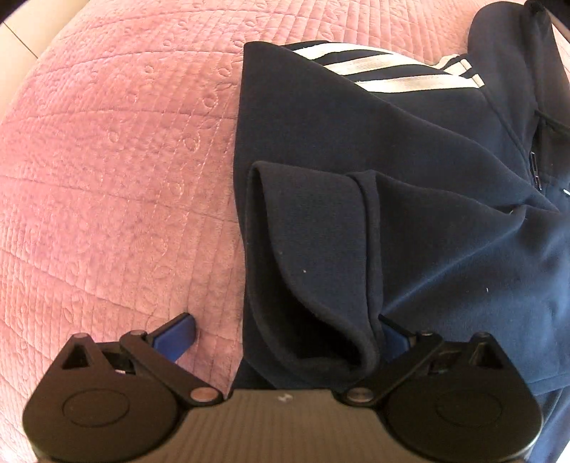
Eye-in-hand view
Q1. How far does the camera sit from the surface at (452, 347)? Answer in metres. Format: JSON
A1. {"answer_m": 0.078}

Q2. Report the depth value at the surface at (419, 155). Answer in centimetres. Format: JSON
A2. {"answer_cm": 12.8}

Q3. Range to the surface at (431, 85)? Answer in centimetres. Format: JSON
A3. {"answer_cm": 13.5}

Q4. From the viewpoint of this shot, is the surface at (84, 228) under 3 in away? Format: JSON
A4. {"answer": false}

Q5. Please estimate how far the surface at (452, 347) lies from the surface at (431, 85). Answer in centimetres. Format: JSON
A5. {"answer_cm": 16.5}

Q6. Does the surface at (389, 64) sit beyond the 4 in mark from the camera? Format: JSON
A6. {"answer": true}

